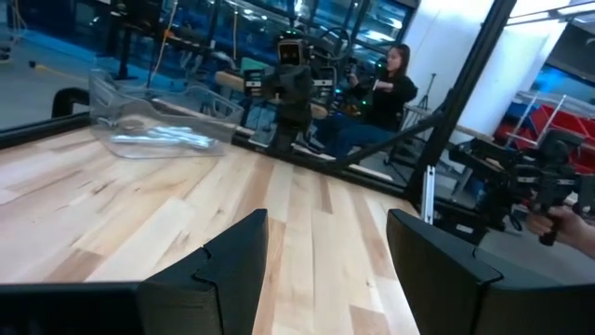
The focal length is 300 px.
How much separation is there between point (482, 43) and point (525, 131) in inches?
150.22

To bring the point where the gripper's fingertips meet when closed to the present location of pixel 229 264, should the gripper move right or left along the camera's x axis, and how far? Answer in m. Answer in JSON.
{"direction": "left", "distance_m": 0.026}

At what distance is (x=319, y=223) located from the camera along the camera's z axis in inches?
20.30

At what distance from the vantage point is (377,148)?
2.593ft

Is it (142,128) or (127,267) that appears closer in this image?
(127,267)

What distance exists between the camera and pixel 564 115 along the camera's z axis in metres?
3.393

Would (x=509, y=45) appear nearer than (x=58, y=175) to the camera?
No

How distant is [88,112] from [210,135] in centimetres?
23.2

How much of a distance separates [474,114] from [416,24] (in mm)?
1517

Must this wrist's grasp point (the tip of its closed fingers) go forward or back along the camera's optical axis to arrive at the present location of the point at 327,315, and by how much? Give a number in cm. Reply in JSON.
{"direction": "forward", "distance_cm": 21.4}

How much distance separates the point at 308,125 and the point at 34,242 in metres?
0.549

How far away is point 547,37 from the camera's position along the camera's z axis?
3657 mm

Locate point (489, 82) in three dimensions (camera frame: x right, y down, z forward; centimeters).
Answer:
(246.1, -114.5, 388.3)

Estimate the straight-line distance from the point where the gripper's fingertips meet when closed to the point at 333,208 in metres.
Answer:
0.492

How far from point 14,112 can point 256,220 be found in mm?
3011

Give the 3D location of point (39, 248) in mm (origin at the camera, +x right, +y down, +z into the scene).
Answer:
(-244, 73, 278)

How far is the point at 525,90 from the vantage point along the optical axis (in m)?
3.804

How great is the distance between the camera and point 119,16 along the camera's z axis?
3.249 meters

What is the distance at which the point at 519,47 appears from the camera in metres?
3.733

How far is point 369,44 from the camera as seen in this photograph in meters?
4.334

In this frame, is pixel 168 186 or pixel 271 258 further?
pixel 168 186

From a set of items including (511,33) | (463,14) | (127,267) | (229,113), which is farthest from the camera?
(463,14)

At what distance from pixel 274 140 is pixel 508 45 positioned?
4.279m

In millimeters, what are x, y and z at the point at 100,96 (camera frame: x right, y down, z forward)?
(-345, -128, 515)

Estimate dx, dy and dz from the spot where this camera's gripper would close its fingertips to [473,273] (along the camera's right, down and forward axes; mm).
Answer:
(26, 2, -47)

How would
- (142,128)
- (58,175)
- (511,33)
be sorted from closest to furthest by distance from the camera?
(58,175) → (142,128) → (511,33)

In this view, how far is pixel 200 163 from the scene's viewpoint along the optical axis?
1.912ft
